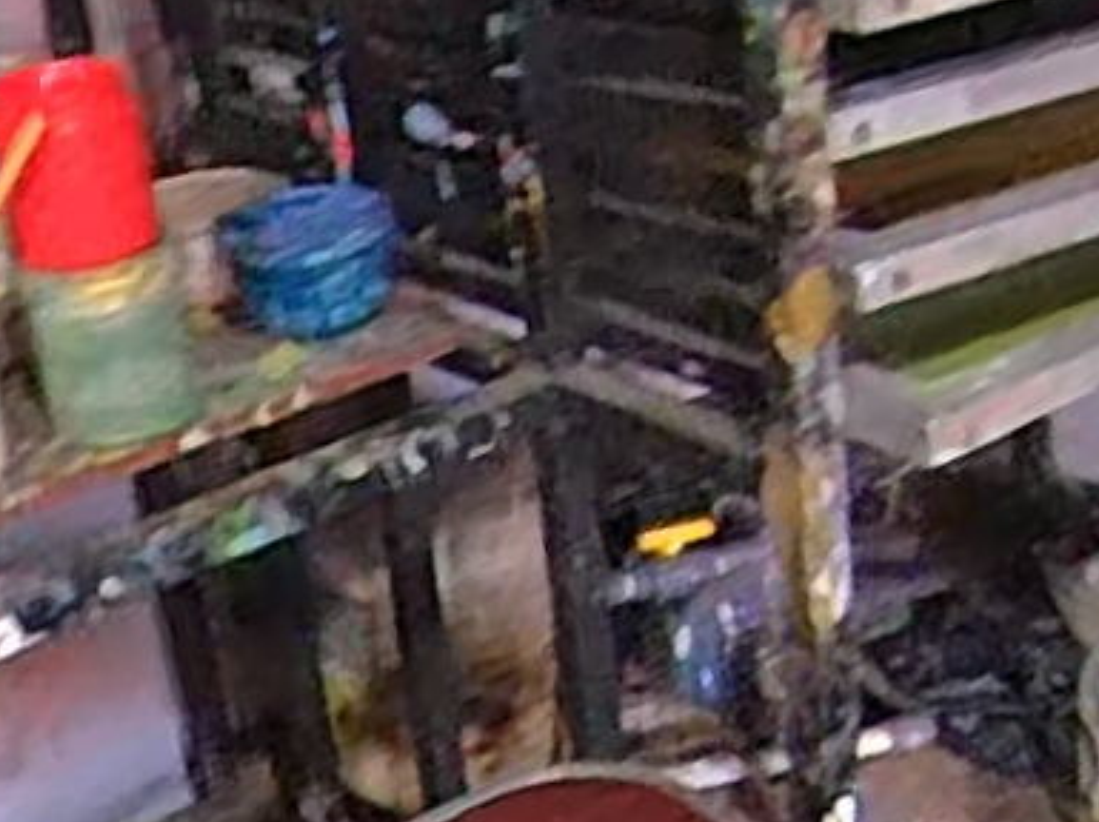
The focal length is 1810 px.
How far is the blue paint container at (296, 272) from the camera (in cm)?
113.0
